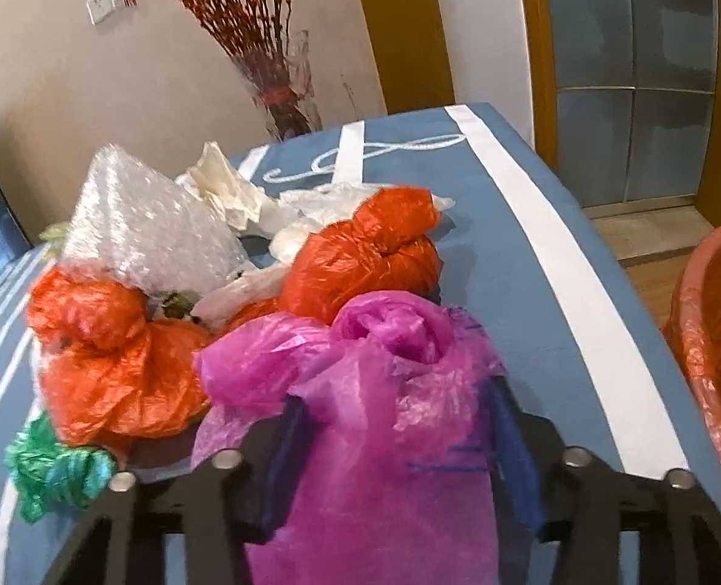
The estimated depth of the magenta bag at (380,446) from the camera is 9.1 cm.
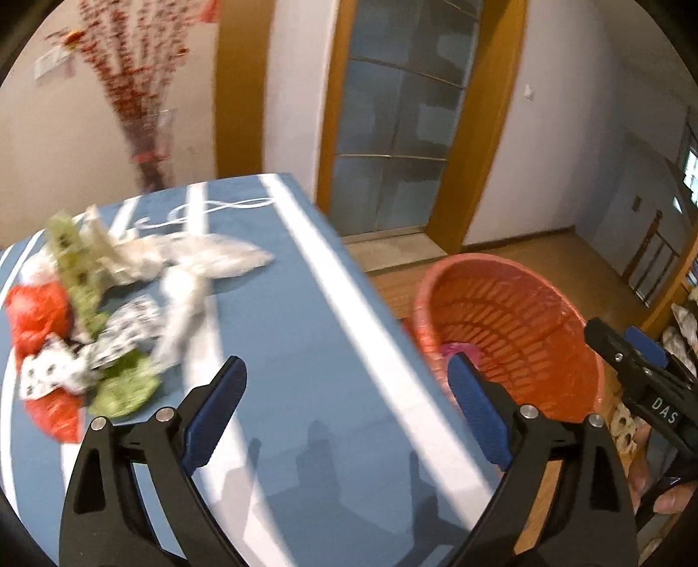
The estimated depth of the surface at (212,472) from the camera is 11.7 cm.
